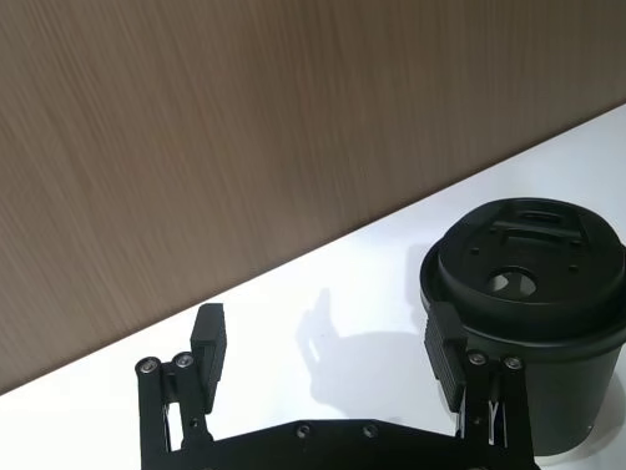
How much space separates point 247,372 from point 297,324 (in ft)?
0.17

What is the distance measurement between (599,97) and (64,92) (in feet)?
1.73

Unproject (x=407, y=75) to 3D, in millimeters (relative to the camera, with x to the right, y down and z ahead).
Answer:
(79, -134, 408)

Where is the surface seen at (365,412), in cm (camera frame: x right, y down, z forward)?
(3.0, 10.2, 28.5)

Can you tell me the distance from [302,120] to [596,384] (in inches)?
10.50

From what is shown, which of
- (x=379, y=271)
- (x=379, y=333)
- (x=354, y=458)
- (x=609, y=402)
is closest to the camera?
(x=354, y=458)

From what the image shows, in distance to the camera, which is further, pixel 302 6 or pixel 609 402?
pixel 302 6

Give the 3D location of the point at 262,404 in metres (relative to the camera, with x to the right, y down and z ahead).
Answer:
(-0.031, 0.104, 0.304)

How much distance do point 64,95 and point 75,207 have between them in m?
0.07

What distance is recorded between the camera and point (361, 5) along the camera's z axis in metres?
0.36

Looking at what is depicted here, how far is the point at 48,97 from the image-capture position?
0.29 meters

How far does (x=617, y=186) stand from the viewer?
42.0 centimetres

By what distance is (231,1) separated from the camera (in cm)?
32.1

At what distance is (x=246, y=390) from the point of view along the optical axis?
316 mm

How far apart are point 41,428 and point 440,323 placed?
290 millimetres

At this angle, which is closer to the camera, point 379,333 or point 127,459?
point 127,459

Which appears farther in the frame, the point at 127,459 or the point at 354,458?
the point at 127,459

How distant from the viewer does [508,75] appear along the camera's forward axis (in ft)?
1.50

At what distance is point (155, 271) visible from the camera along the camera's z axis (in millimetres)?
376

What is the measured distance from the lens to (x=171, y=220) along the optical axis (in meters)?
0.36

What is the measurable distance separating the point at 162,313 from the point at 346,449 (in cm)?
30.7

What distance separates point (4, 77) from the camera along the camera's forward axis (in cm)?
27.9

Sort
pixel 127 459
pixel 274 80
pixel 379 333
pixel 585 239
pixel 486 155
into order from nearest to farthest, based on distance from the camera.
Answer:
pixel 585 239 → pixel 127 459 → pixel 379 333 → pixel 274 80 → pixel 486 155
